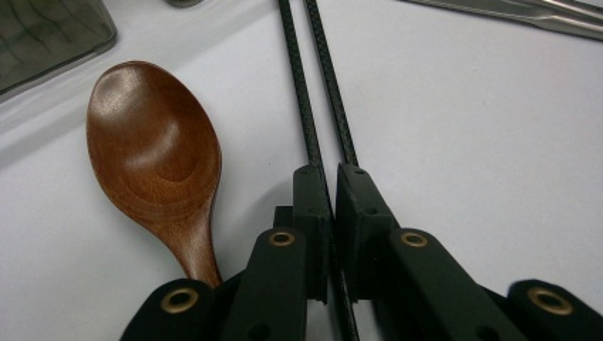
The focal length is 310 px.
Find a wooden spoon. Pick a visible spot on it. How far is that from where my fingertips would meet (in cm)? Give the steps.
Where the fingertips would meet: pixel (327, 191), depth ≈ 11.4 cm
Wooden spoon: pixel (152, 152), depth ≈ 10.8 cm
Forward = object depth - fingertip depth = 10.8 - 11.4 = -0.6 cm
Right of the fingertips ≈ -6.2 cm
Down from the fingertips ≈ -1.4 cm
Straight-line distance = sqrt(forward^2 + right^2 + down^2) = sqrt((-0.6)^2 + (-6.2)^2 + (-1.4)^2) = 6.4 cm
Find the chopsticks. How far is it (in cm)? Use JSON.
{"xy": [330, 85], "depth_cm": 14.3}
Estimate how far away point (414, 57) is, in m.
0.159
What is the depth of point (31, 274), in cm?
9.9
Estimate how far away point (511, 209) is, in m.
0.123
